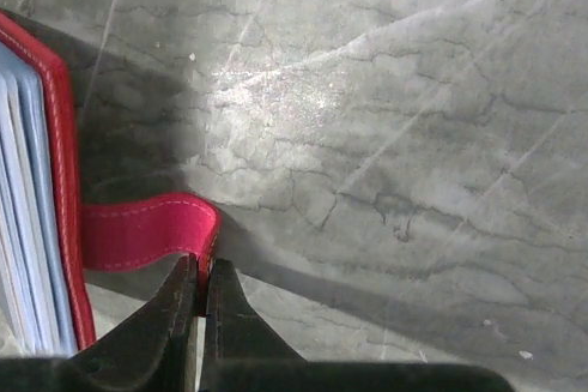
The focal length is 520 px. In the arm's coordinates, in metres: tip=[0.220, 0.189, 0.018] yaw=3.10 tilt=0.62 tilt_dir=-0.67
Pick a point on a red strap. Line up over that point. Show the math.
Red strap: at (146, 233)
Spot straight below the gripper: (222, 252)
Gap right in the image ≈ -0.023 m
Gap up in the image ≈ 0.003 m
Image right, in the arm's axes = (cos(yaw), sin(yaw)) = (cos(3.10), sin(3.10)) = (-0.999, 0.042)
Image up, in the arm's axes = (-sin(yaw), cos(yaw)) = (-0.042, -0.999)
Move = gap right * image right + gap up * image up = -0.023 * (-0.999, 0.042) + 0.003 * (-0.042, -0.999) = (0.023, -0.004) m
Target = tip + move = (0.220, 0.189) + (0.023, -0.004) = (0.243, 0.185) m
Distance to move = sqrt(0.023^2 + (-0.004)^2) = 0.023 m
Lined up to begin with (within 0.02 m)? 0.023 >= 0.02, so no
